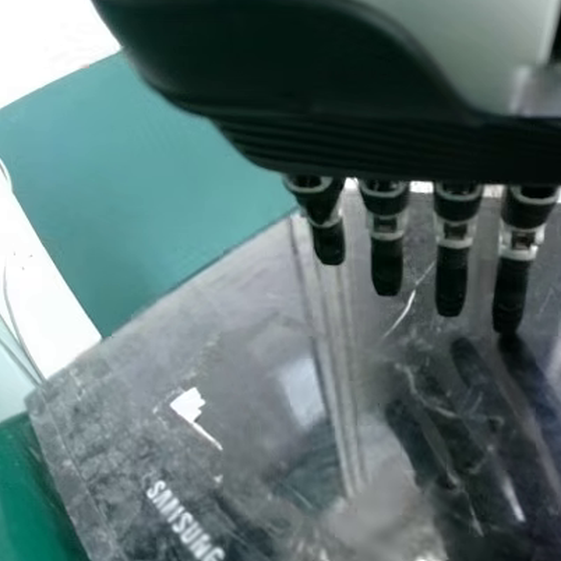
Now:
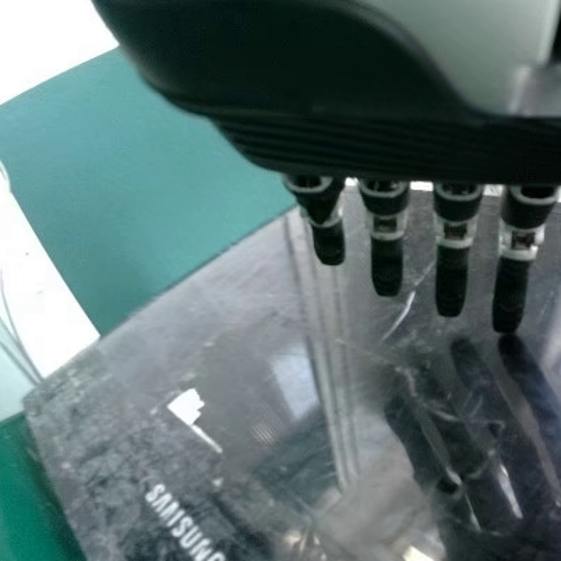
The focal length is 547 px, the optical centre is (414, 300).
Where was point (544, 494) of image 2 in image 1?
[543, 489]
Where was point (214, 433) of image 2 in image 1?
[214, 430]
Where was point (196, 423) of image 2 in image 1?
[196, 421]
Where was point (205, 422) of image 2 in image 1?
[206, 420]
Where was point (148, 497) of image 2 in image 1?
[149, 493]
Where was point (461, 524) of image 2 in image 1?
[460, 519]
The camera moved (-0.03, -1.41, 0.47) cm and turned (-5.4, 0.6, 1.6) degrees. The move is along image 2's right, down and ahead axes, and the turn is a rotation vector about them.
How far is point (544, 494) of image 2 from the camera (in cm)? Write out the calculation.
Same point in image 1: (543, 489)
Lens distortion: too large to triangulate
Depth by eye: about 12.7 cm
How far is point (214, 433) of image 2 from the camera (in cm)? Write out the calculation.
Same point in image 1: (214, 430)
Lens distortion: too large to triangulate
Depth by eye: about 16.3 cm
